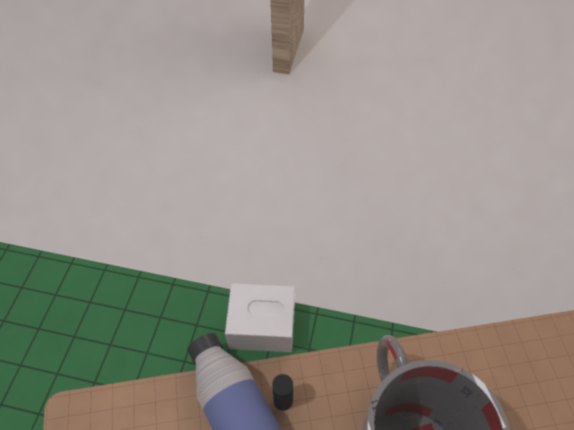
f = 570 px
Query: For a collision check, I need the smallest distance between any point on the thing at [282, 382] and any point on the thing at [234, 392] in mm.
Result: roughly 8 mm
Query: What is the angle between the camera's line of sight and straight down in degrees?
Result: roughly 34°
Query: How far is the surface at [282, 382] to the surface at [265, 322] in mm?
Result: roughly 62 mm
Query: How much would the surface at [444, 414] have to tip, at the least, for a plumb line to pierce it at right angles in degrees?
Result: roughly 87°
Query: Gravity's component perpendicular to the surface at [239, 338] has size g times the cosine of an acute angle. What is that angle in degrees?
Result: roughly 88°
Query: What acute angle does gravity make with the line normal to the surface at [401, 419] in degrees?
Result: roughly 0°
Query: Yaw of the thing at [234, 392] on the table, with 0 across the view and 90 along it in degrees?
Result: roughly 60°
